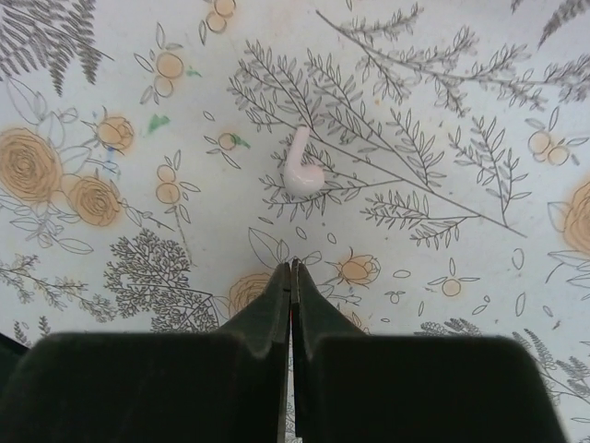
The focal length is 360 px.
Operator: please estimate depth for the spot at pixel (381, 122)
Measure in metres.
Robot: 0.163 m
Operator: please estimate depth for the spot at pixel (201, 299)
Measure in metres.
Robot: 0.201 m
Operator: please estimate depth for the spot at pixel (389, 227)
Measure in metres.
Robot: 0.176 m
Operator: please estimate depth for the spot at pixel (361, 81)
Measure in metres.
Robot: 0.159 m
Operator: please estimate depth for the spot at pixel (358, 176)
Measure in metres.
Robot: 0.171 m
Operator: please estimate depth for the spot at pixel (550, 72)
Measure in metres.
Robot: 0.149 m
